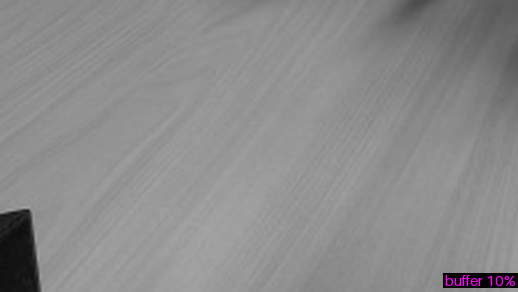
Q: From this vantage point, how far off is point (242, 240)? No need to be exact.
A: About 17 centimeters.
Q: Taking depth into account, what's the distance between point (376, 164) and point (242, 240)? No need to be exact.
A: approx 6 centimeters
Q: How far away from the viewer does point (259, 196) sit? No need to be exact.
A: I'd say 19 centimeters.
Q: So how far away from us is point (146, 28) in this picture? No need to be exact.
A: I'd say 29 centimeters.
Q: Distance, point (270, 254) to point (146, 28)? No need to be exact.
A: Around 18 centimeters, point to point.
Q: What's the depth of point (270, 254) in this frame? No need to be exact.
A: Close to 17 centimeters.
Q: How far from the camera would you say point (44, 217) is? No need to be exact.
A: That's 19 centimeters.
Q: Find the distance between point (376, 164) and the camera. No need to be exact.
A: About 19 centimeters.
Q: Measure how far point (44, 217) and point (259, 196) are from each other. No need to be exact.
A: Straight line: 8 centimeters.
